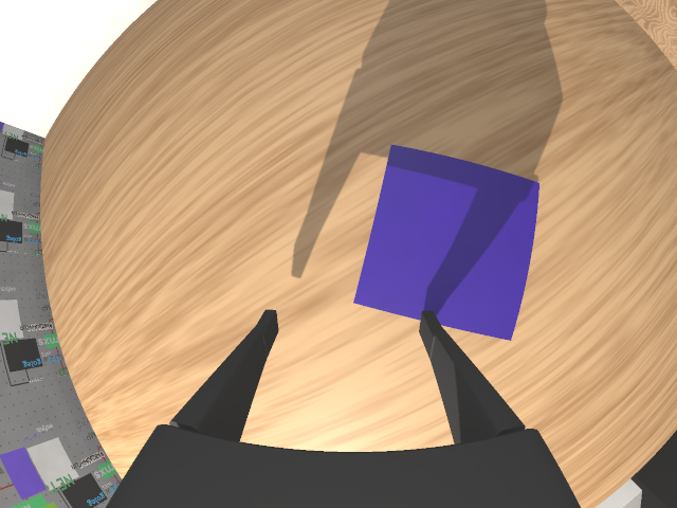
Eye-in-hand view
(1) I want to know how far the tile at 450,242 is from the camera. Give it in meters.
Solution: 0.165 m
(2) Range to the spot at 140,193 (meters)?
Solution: 0.232 m
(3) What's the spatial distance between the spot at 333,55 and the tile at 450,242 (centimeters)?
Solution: 18.1 cm
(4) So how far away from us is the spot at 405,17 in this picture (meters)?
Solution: 0.186 m
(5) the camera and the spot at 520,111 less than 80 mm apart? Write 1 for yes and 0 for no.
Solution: 0
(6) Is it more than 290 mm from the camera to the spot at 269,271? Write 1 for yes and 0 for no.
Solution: 0
